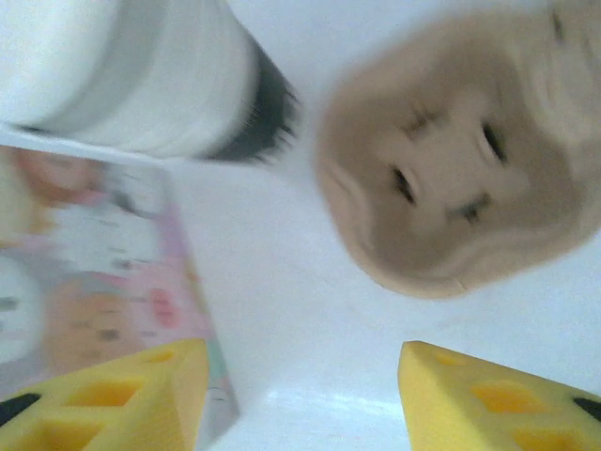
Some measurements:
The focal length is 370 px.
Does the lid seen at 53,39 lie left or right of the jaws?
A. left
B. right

A. left

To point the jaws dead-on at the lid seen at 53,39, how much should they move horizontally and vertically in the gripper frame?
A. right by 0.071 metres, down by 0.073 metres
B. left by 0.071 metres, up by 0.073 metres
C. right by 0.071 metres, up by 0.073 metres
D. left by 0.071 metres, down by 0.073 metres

B. left by 0.071 metres, up by 0.073 metres

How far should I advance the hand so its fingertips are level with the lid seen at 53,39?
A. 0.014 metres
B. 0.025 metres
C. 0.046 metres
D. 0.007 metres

C. 0.046 metres

